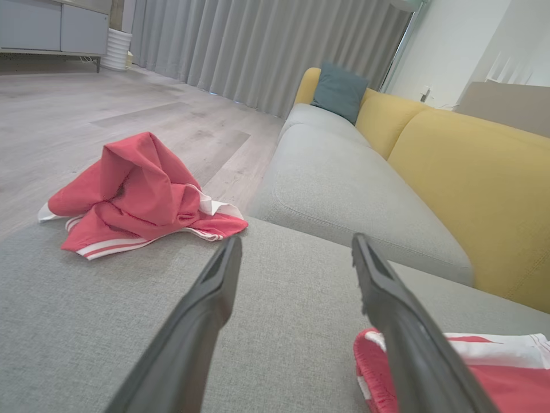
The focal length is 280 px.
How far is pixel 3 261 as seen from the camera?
25.7cm

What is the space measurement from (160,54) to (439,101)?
124.34 inches

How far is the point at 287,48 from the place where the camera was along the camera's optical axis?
10.897 feet

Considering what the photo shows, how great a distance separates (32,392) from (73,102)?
2.011 metres

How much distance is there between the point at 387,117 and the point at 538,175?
129.5 centimetres

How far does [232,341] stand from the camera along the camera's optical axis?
0.765ft

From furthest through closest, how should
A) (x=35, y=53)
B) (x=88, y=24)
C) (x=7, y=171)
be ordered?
(x=88, y=24) > (x=35, y=53) > (x=7, y=171)

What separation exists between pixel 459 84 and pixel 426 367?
211.7cm

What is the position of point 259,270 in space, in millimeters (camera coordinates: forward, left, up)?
(324, 17, -74)

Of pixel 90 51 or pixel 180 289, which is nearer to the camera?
pixel 180 289

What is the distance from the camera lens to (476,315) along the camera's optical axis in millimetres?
367

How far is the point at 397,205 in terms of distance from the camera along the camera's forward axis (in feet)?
2.440

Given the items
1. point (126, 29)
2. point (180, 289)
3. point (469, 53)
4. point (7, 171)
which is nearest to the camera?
point (180, 289)

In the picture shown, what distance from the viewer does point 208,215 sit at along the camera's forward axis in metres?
0.370

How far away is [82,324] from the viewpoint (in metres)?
0.216

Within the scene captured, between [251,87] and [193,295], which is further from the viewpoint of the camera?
[251,87]

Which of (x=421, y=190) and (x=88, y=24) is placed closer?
(x=421, y=190)

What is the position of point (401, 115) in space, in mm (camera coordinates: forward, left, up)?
(1602, -740, 535)

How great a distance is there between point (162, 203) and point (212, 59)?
3656 mm

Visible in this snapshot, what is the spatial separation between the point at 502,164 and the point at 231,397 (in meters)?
0.893

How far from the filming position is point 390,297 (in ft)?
0.235

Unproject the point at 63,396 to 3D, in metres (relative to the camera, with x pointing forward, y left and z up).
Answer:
(0.172, 0.133, -0.119)

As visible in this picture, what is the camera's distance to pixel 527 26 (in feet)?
4.665
